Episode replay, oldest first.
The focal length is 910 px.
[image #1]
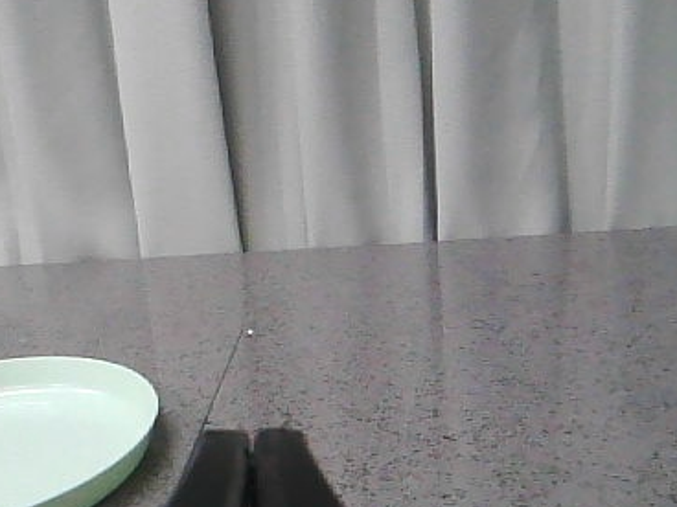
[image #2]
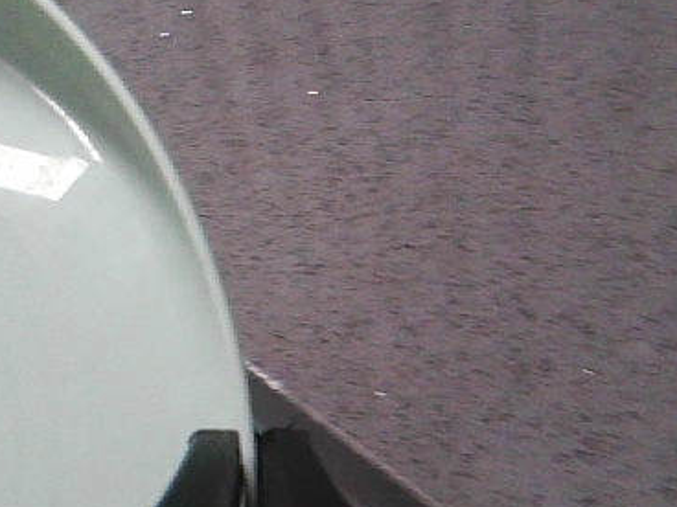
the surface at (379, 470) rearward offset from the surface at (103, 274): 17.8 cm
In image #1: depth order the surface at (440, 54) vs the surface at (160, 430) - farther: the surface at (440, 54)
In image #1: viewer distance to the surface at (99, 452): 44.2 cm
